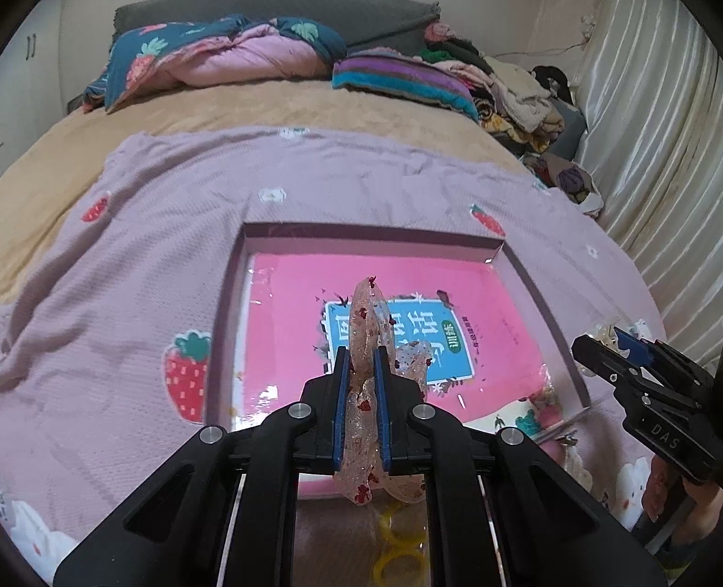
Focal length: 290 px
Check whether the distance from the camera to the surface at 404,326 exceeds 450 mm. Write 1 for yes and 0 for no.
0
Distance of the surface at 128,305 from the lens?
190 mm
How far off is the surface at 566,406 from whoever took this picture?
212 mm
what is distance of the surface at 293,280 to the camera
260 mm
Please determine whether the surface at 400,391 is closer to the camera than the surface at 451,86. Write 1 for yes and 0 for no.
1
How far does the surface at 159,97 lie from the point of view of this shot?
646 mm
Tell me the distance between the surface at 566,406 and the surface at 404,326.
188 mm
